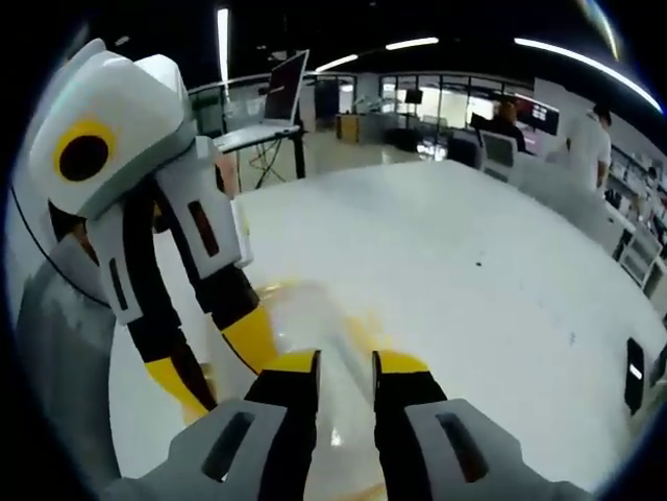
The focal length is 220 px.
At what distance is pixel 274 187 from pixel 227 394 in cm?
52.0

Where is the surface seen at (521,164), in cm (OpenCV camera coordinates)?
(72.1, -36.1, 61.9)

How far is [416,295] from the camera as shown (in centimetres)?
26.5

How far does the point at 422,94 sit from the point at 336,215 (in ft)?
15.82

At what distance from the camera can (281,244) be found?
35.4 centimetres

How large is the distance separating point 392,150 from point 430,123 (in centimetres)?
113.7

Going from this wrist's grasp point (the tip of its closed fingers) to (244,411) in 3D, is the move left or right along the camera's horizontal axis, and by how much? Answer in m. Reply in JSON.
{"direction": "left", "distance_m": 0.042}

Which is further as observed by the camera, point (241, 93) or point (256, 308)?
point (241, 93)

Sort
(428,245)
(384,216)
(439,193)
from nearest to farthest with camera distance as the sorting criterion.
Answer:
1. (428,245)
2. (384,216)
3. (439,193)

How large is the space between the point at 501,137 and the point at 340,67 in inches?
192.88

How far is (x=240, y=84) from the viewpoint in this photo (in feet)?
12.84

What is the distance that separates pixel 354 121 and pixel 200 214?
5.12 meters

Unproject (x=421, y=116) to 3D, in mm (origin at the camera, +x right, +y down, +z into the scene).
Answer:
(1784, -3113, 4081)

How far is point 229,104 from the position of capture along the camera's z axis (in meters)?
4.06

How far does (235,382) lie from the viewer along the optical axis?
0.17 meters

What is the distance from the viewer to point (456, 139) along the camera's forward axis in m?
3.51

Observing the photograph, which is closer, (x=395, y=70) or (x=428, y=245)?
(x=428, y=245)

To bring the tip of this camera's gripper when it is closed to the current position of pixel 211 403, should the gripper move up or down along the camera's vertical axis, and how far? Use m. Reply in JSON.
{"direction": "down", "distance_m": 0.027}

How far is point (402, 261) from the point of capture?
317 millimetres

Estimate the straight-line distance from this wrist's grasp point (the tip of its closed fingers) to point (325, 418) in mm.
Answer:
95

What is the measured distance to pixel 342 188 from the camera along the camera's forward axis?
0.54 meters

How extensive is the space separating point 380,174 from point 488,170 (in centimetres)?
183.0

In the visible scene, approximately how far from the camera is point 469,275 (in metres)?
0.29

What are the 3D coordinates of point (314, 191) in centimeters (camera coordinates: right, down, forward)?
(-7.0, -15.4, 52.9)

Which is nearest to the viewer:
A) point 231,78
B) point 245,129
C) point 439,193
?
point 439,193

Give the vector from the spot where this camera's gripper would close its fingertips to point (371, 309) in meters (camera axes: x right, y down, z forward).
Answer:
(0.022, 0.009, 0.123)
